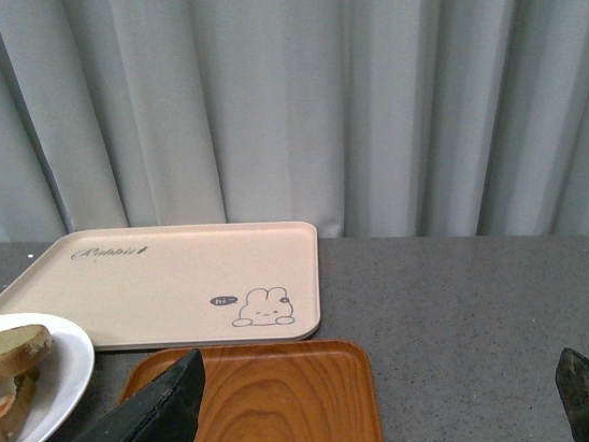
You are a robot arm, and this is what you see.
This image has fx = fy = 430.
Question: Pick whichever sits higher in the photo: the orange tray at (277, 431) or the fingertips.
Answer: The fingertips.

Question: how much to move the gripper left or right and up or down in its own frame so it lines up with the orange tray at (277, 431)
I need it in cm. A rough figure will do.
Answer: 6 cm to the left; 23 cm down.

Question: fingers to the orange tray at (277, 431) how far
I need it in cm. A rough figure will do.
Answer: 28 cm.

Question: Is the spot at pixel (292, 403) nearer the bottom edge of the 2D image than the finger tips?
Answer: Yes.

